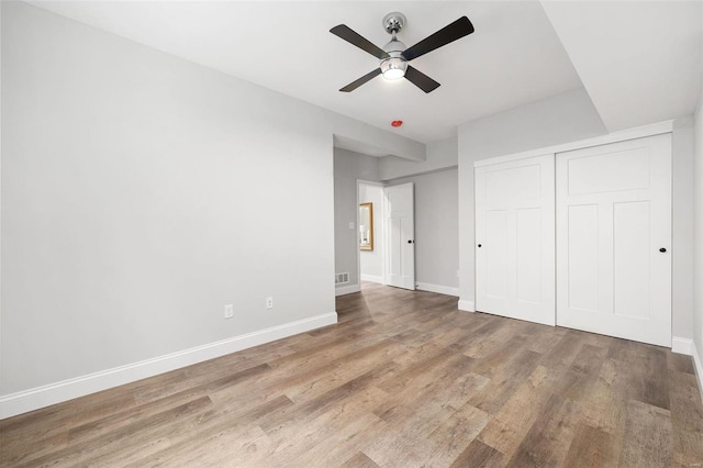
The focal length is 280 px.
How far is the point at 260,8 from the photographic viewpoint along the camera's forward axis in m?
1.95

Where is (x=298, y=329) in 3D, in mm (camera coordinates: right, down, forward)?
(-608, 1084, 3238)

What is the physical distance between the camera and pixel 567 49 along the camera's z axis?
5.41 feet

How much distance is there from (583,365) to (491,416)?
1271mm

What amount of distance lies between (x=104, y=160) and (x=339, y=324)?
2.78 meters

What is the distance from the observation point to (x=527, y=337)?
3.01 meters

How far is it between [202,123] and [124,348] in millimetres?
1994

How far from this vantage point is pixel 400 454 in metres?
1.47

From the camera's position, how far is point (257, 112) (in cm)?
297

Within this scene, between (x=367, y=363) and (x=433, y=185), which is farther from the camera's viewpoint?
(x=433, y=185)

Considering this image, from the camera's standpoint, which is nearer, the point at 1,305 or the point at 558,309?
the point at 1,305

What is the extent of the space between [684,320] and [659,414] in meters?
1.45

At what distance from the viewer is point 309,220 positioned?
3398mm

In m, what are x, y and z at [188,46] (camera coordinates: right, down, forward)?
(-1.35, -1.55, 2.35)

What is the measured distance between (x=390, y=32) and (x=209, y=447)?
292cm

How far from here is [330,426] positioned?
1696 millimetres

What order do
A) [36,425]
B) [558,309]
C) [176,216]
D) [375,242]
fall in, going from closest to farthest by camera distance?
[36,425] < [176,216] < [558,309] < [375,242]

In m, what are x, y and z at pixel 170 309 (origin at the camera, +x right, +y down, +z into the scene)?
(-1.55, 0.64, 2.43)

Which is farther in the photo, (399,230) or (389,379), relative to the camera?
(399,230)

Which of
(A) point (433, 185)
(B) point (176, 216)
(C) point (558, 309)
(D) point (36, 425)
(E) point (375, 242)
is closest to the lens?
(D) point (36, 425)

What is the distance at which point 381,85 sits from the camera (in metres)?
2.97

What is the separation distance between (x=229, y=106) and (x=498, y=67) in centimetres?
259

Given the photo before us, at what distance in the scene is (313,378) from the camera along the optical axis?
2260mm
